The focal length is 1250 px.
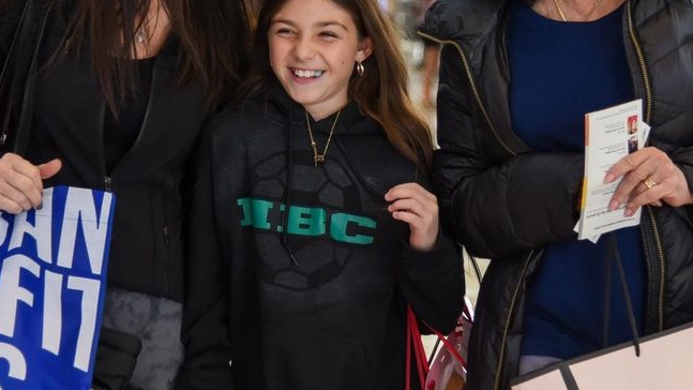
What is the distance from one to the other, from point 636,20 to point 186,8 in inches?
29.4

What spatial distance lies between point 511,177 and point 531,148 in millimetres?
73

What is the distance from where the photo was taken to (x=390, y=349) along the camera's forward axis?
2.23m

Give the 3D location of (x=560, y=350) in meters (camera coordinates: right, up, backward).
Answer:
(0.34, -0.24, -1.99)

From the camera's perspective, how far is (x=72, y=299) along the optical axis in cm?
186

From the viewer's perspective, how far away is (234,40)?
7.37 ft

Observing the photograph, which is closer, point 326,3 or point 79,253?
point 79,253

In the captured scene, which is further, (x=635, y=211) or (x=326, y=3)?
(x=326, y=3)

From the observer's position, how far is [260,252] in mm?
2163

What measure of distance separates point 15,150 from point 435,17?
72cm

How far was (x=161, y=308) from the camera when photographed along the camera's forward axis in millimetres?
2035

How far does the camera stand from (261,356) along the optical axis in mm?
2179

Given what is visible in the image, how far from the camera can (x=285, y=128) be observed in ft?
7.22

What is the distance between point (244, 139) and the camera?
2.17 metres

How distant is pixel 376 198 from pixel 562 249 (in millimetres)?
354

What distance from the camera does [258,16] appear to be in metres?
2.30

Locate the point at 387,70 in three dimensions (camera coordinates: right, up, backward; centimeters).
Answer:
(7, 23, -226)

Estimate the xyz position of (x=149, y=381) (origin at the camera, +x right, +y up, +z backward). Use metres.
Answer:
(-0.32, -0.30, -2.04)

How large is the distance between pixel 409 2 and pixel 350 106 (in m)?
26.0

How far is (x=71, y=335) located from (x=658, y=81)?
0.96 metres
